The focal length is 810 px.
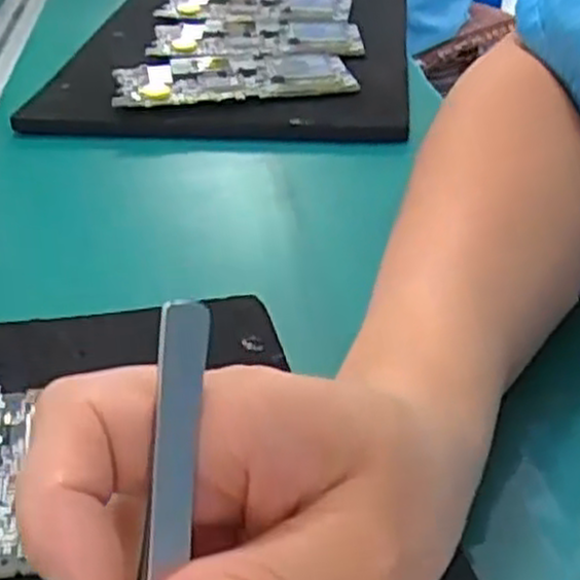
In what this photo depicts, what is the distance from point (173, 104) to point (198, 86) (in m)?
0.025

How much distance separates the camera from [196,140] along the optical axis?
496 millimetres

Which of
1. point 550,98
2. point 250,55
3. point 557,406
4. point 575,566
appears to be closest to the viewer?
point 575,566

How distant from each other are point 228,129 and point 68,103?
112mm

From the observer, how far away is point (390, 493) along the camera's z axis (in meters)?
0.177

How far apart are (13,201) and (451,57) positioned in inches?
36.97

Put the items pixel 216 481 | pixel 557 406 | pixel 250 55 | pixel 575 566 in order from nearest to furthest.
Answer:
pixel 216 481, pixel 575 566, pixel 557 406, pixel 250 55

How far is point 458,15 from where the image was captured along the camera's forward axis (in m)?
1.247

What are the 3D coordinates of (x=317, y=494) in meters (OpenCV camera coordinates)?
(0.006, 0.044, 0.177)

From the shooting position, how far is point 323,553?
0.550ft

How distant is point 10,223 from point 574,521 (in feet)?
1.140

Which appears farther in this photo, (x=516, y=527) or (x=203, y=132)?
(x=203, y=132)

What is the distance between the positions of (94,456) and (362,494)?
0.059 m

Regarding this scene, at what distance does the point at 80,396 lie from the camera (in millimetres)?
155

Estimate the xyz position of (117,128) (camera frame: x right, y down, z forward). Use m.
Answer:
(-0.109, -0.102, 0.504)

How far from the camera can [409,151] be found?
0.479 meters

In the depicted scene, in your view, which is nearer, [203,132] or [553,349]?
[553,349]

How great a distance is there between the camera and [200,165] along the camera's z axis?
48.8 cm

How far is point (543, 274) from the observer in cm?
30.7

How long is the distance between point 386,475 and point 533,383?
0.138 meters

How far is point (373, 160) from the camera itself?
0.480m

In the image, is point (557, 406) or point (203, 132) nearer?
point (557, 406)

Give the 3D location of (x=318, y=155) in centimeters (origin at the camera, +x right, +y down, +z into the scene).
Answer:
(1.7, -8.0, 48.1)
